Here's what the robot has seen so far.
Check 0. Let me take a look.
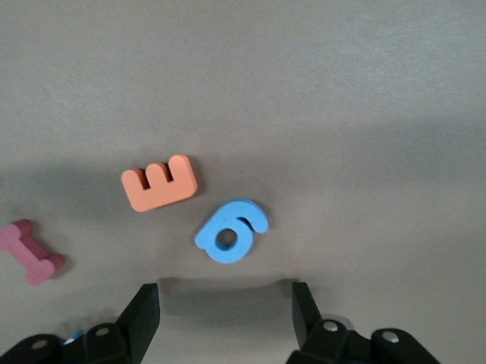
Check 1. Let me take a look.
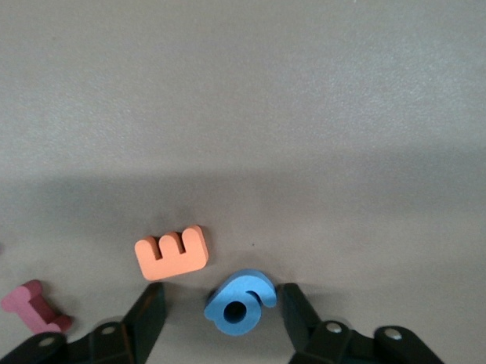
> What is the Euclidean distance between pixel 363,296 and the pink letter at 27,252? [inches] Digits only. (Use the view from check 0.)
6.7
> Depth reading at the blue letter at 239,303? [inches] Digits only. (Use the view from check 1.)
5.9
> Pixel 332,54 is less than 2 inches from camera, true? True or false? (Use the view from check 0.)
false
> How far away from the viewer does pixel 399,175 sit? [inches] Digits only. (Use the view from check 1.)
5.5
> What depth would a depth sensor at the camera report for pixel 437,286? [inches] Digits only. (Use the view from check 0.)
6.0
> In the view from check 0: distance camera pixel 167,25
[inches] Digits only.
5.3
